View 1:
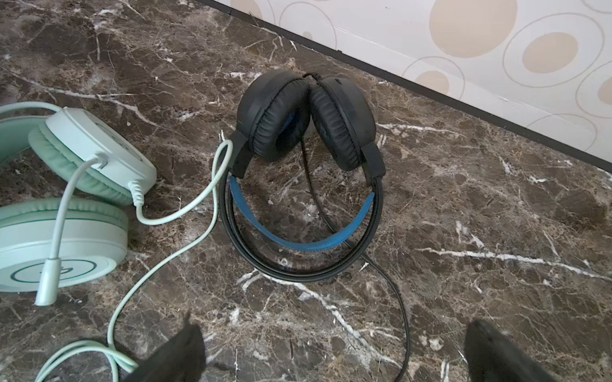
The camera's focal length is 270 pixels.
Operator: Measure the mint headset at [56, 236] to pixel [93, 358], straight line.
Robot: ~5.2 inches.
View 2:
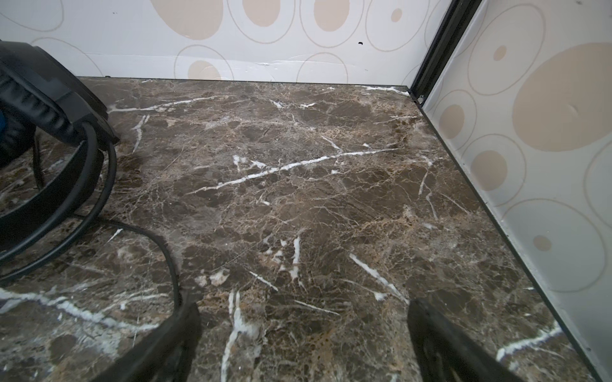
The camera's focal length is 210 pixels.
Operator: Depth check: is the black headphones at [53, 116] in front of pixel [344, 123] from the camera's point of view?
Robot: Yes.
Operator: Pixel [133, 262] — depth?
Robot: ~7.6 inches.
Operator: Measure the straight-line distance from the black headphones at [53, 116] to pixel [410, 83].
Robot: ~21.2 inches.
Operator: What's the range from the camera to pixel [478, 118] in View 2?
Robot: ~13.4 inches.
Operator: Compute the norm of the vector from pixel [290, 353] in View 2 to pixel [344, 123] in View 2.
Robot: ~11.1 inches.
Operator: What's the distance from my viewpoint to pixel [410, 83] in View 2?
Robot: ~17.6 inches.
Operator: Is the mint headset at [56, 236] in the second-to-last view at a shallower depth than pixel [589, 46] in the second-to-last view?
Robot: Yes.
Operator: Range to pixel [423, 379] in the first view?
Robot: ~11.1 inches.
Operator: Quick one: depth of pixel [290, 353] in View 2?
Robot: ~6.5 inches.
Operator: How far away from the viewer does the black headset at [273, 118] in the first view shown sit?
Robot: ~10.8 inches.
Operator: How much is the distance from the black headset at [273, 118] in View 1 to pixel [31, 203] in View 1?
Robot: ~8.0 inches.
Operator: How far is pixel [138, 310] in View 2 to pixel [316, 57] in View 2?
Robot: ~16.6 inches.
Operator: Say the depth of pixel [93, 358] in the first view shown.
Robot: ~11.5 inches.
